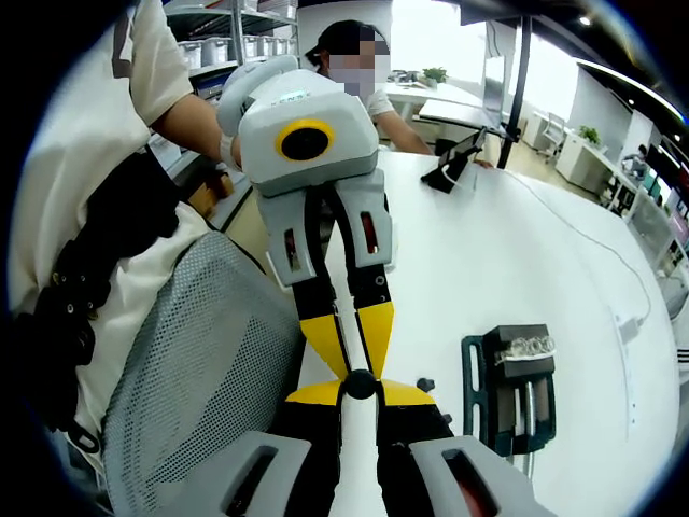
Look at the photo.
**Question:** Depth ordering question: the surface at (303, 336) in front of the surface at (451, 233) relative to the camera?
**Answer:** yes

**Question:** how far away is the surface at (215, 393) from the camera in this shot
Answer in cm. A rough figure will do.
**Answer:** roughly 17 cm

**Question:** Find the depth of the surface at (231, 183). Answer in cm. A rough figure will do.
**Answer:** roughly 158 cm

**Question:** Say whether the surface at (248, 333) is located less than 10 cm from the camera that shot this.
**Answer:** no

